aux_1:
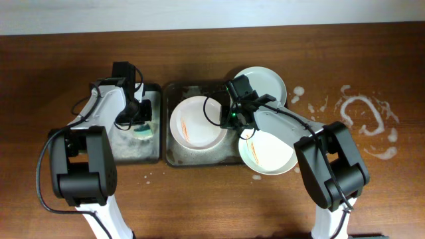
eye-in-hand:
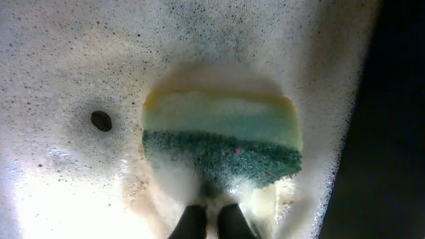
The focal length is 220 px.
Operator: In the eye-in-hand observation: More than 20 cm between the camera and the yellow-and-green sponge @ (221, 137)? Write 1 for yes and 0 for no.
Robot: 0
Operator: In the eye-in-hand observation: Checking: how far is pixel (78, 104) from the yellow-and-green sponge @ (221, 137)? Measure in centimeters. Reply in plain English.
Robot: Around 6.0 cm.
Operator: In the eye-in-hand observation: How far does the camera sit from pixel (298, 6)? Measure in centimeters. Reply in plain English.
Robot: The camera is 7.9 cm from pixel (298, 6).
